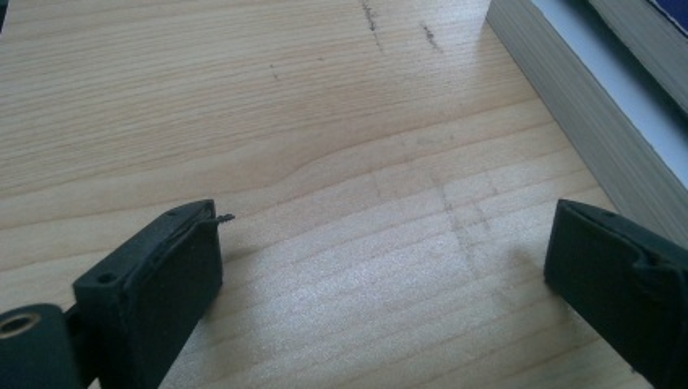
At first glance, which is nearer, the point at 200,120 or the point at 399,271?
the point at 399,271

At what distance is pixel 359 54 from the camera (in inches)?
5.44

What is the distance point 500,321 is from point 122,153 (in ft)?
0.424

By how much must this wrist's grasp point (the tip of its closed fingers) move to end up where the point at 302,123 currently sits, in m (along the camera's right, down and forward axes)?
(-0.024, -0.032, 0.010)

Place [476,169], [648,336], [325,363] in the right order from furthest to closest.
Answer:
[476,169], [325,363], [648,336]

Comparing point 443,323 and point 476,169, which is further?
point 476,169

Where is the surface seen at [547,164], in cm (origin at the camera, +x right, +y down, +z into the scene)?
(6.7, -1.0, 11.5)

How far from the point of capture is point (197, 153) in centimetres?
11.9

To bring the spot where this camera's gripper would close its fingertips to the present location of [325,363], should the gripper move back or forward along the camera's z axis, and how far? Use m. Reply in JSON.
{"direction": "back", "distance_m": 0.024}

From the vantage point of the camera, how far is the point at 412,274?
0.099m

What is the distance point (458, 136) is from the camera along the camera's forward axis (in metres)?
0.120

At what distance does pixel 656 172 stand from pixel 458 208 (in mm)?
51

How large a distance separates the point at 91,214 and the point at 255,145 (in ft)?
0.180

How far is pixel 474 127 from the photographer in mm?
122

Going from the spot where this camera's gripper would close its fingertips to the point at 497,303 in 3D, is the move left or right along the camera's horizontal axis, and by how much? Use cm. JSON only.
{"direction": "right", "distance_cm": 3.2}

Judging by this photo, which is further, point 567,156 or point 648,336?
point 567,156

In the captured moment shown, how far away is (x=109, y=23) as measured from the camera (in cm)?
14.8

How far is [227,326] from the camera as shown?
0.308 ft

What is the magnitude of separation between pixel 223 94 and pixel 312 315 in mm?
86

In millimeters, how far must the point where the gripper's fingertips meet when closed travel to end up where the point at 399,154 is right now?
23

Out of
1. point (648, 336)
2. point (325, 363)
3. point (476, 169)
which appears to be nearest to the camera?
point (648, 336)

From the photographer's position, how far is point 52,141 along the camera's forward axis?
0.399 ft

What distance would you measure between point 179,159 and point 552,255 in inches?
4.52

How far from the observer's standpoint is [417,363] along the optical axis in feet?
0.293

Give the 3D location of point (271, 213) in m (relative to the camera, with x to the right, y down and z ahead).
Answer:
(-0.022, 0.006, 0.109)

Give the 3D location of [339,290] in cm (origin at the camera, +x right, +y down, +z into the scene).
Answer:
(-0.1, 2.7, 9.8)

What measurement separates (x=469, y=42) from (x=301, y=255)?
0.352ft
